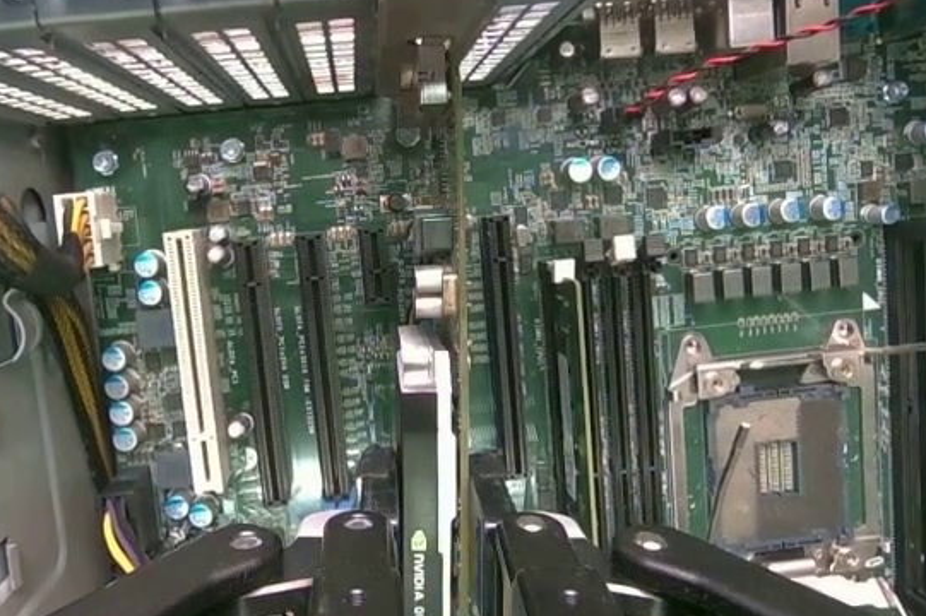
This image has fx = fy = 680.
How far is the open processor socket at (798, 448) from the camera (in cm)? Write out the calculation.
Actual span ≈ 7.7 cm
Endpoints: (671, 453), (876, 446)
Span in the image = √((876 - 671)² + (453 - 446)²) = 205 px
Depth = focal length · actual span / span in the image = 680 · 7.7 / 205 = 25.5 cm
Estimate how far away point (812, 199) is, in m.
0.234
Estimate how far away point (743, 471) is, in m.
0.239
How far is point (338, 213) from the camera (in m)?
0.228
